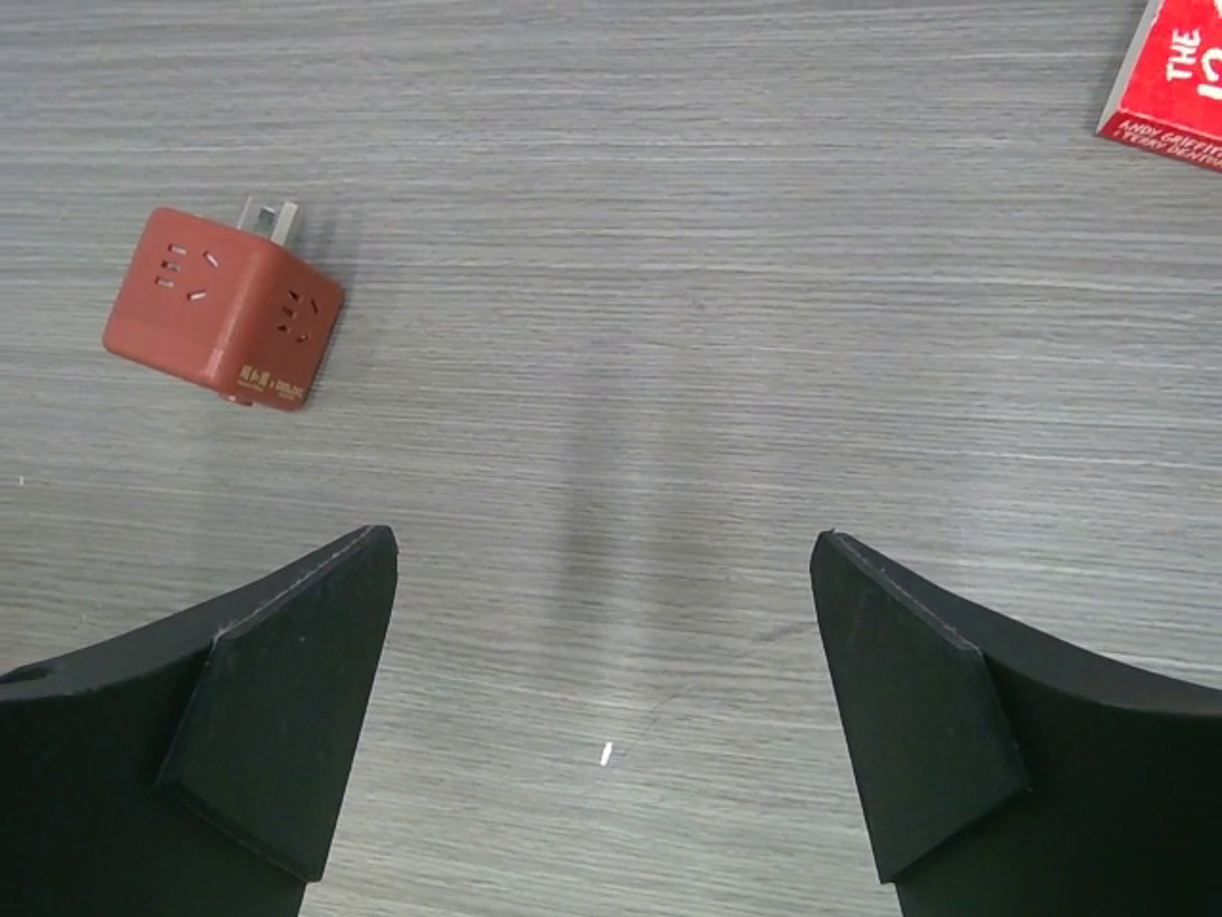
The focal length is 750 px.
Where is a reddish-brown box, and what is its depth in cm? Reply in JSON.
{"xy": [222, 310], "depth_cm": 26.0}
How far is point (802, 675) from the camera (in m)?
0.272
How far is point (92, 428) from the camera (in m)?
0.328
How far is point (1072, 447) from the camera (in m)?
0.267
